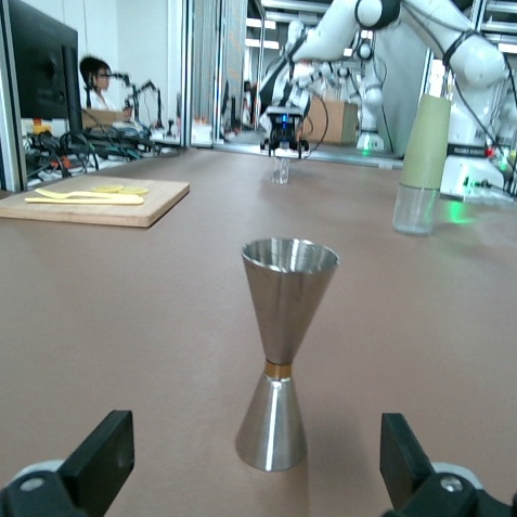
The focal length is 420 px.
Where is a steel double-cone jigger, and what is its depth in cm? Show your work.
Position in the image: (282, 349)
Edges: (284, 470), (290, 239)
Span in pixels = sqrt((290 - 284)^2 + (470 - 239)^2) = 231 px
Physical span ≈ 12.1 cm
Depth = focal length * physical span / span in pixels = 420 * 12.1 / 231 = 22.0 cm
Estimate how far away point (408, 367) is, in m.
0.325
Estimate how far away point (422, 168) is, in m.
0.705
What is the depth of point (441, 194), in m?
1.195
